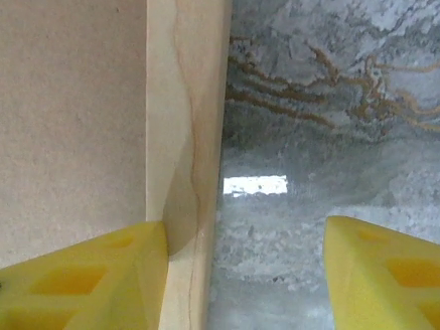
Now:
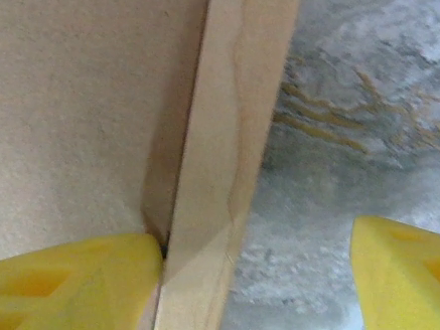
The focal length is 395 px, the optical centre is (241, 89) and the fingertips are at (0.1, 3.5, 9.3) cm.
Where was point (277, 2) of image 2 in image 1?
out of view
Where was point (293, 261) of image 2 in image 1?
[277, 237]
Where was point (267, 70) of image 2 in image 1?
[206, 53]
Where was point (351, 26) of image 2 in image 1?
[297, 2]
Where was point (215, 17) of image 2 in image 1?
[153, 8]
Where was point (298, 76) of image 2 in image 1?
[253, 55]
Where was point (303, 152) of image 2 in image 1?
[270, 129]
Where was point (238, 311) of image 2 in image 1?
[231, 288]
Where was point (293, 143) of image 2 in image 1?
[258, 120]
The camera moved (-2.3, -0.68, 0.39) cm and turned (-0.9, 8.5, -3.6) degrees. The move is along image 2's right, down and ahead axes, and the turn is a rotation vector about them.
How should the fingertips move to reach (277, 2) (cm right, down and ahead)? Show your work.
Match in image 1: out of view, so can't triangulate
Depth: about 7.5 cm
Right of the camera = (x - centre x) * depth / focal length = (277 - 241) * 7.5 / 395 = 0.7 cm
Down from the camera = (y - centre y) * depth / focal length = (2 - 89) * 7.5 / 395 = -1.7 cm
Offset = (right, down, depth) - fingertips = (0.7, -1.7, 7.5) - (0.1, 3.5, 9.3) = (0.6, -5.2, -1.8) cm
Between the fingers? no
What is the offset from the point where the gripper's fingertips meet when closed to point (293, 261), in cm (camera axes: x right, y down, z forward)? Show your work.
Match in image 1: (277, 237)
Lens distortion: small
Without the rotation = (277, 237) rotated by (0.9, -8.5, 3.6) degrees = (209, 230)
Shift in x = 209 - 293 = -84 px
Pixels from centre = 209 - 241 = -32 px
Depth = (focal length * move right - pixels from centre * move ahead) / shift = (395 * (-2.3) - (-32) * 0.39) / (-84) = (-908.5 - (-12.48)) / (-84) = -896.02 / (-84) = 10.7 cm
Right of the camera = (x - centre x) * depth / focal length = (293 - 241) * 10.7 / 395 = 1.4 cm
Down from the camera = (y - centre y) * depth / focal length = (261 - 89) * 10.7 / 395 = 4.7 cm
Offset = (right, down, depth) - fingertips = (1.4, 4.7, 10.7) - (0.1, 3.5, 9.3) = (1.3, 1.2, 1.4) cm
Between the fingers? maybe
